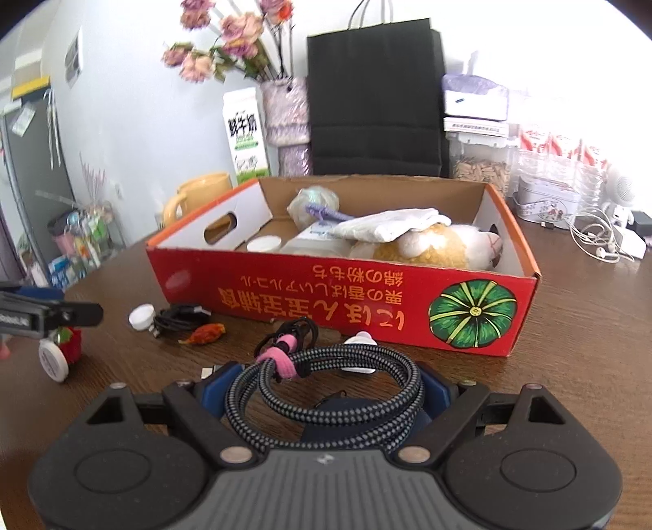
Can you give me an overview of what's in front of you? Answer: I see a brown table with an open red box holding a soft toy and some white and plastic items. Behind it are a black paper bag, a vase of flowers, a carton, a yellow mug and some clear containers. In the foreground is my dark gripper, with a coiled braided cable in front of the box.
Is it the case that the plush toy near 431,245 is closer to the camera than the spot at pixel 223,79? (Y/N) Answer: Y
How far do you reckon the red cardboard box near 327,298 is from the spot near 72,343 in inches? Just the number. Answer: 9.9
Let me know the depth of the spot near 72,343. (Unit: inches) Just the number. Answer: 8.4
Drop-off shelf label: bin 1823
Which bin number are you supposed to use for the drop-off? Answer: Bin 1823
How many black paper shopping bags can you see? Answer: Just one
Between the spot at pixel 198,294 and the red cardboard box near 327,298, which is at greater depth? Answer: spot at pixel 198,294
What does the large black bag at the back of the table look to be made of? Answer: It looks like it's made of stiff paper.
